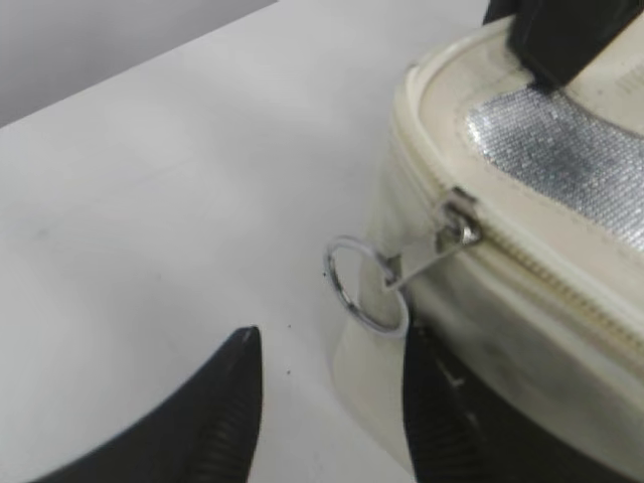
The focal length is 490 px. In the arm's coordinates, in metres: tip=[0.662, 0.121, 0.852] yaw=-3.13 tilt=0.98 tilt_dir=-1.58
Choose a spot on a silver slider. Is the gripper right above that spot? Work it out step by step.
Silver slider: at (458, 226)
Where the gripper would land: (320, 453)
Offset right in the picture: about 0.022 m
Offset up in the picture: about 0.016 m
Picture right, in the arm's axes = (cos(yaw), sin(yaw)) = (cos(-3.13), sin(-3.13)) = (-1.000, -0.012)
Picture up, in the arm's axes = (-sin(yaw), cos(yaw)) = (0.012, -1.000)
Move = offset right * picture right + offset up * picture up = 0.022 * (-1.000, -0.012) + 0.016 * (0.012, -1.000) = (-0.022, -0.016) m
New position = tip + move = (0.662, 0.121) + (-0.022, -0.016) = (0.640, 0.105) m
Distance to move = sqrt((-0.022)^2 + (-0.016)^2) = 0.027 m
Lined up (within 0.02 m)? 0.027 >= 0.02, so no
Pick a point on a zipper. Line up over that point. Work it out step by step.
Zipper: at (543, 273)
Where the gripper would land: (320, 453)
Offset right in the picture: about 0.036 m
Offset up in the picture: about 0.005 m
Picture right, in the arm's axes = (cos(yaw), sin(yaw)) = (cos(-3.13), sin(-3.13)) = (-1.000, -0.012)
Picture up, in the arm's axes = (-sin(yaw), cos(yaw)) = (0.012, -1.000)
Move = offset right * picture right + offset up * picture up = 0.036 * (-1.000, -0.012) + 0.005 * (0.012, -1.000) = (-0.036, -0.005) m
New position = tip + move = (0.662, 0.121) + (-0.036, -0.005) = (0.626, 0.116) m
Distance to move = sqrt((-0.036)^2 + (-0.005)^2) = 0.036 m
Lined up to begin with (within 0.02 m)? 0.036 >= 0.02, so no
